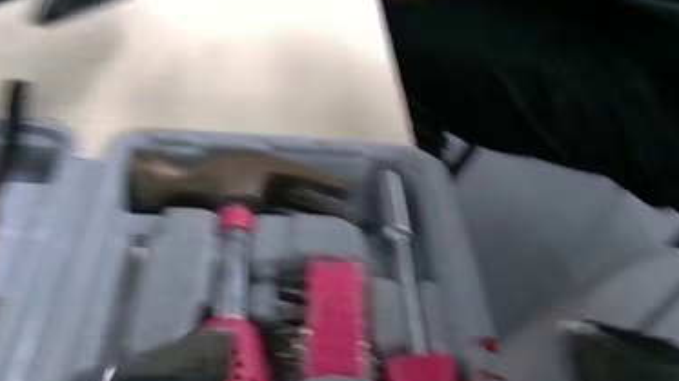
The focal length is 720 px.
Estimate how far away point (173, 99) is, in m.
0.300
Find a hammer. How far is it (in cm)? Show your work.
Position in the image: (263, 181)
Edges: (132, 181), (346, 183)
Apparent size = √((346 - 132)² + (183 - 181)²) = 214 px
Actual size ≈ 7.2 cm
Distance from the camera = focal length × actual size / apparent size = 720 × 7.2 / 214 = 24.2 cm
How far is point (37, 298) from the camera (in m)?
0.186
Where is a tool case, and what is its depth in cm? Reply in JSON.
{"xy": [101, 281], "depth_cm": 19.9}
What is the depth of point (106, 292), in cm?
19.7
